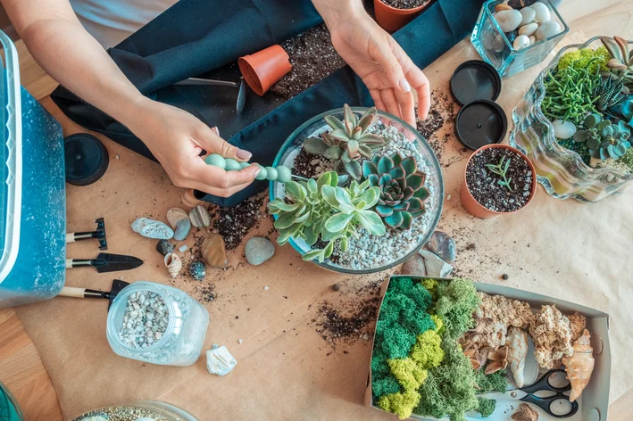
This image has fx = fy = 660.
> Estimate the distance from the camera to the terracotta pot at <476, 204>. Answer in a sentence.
In camera coordinates, the terracotta pot at <476, 204> has a depth of 79.2 centimetres.
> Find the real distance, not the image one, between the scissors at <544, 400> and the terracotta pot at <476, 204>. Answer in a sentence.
As the crow flies, the scissors at <544, 400> to the terracotta pot at <476, 204> is 24.0 centimetres.
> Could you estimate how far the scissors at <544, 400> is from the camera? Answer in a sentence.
The distance between the lens and the scissors at <544, 400> is 76.0 centimetres.
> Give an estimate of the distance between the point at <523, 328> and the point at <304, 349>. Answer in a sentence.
The distance of the point at <523, 328> from the point at <304, 349> is about 25.8 centimetres.
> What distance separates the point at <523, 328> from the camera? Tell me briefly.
The point at <523, 328> sits 76.2 centimetres from the camera.
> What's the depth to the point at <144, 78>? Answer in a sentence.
Along the camera's viewing axis, the point at <144, 78> is 80.6 centimetres out.
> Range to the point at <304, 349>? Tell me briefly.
The depth of the point at <304, 349> is 79.8 centimetres.
